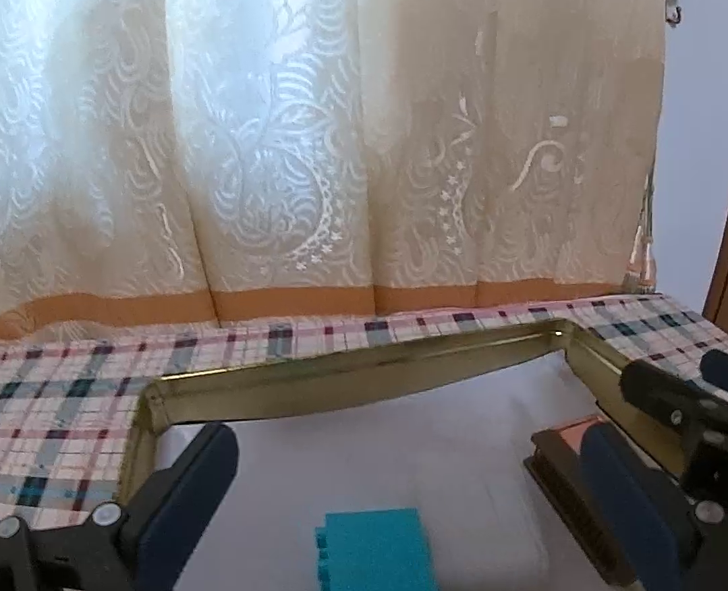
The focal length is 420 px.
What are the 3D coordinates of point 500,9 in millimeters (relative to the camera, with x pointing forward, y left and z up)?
(267, -105, 238)

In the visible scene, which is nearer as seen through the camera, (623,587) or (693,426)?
(693,426)

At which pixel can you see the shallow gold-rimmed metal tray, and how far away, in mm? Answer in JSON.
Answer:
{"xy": [351, 366], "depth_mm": 248}

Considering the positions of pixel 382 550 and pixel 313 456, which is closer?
pixel 382 550

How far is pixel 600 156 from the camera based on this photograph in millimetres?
342

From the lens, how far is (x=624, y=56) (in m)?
0.290

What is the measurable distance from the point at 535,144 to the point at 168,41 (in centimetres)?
32.1

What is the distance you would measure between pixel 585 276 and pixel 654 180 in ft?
0.622

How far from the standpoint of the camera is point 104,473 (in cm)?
20.0

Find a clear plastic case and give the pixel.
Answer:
(487, 533)

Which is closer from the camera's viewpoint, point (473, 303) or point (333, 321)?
point (333, 321)

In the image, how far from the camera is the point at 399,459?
8.54 inches

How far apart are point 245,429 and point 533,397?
188mm

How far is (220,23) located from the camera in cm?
25.0

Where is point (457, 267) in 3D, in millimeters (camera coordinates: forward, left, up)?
(382, -87, 27)

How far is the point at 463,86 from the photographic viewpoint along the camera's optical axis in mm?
302

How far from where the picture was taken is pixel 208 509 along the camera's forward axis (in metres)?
0.086

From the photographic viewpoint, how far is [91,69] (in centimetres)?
23.5

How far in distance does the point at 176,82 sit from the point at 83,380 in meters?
0.248

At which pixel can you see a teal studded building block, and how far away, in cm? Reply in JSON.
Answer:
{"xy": [379, 581], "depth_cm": 12.1}
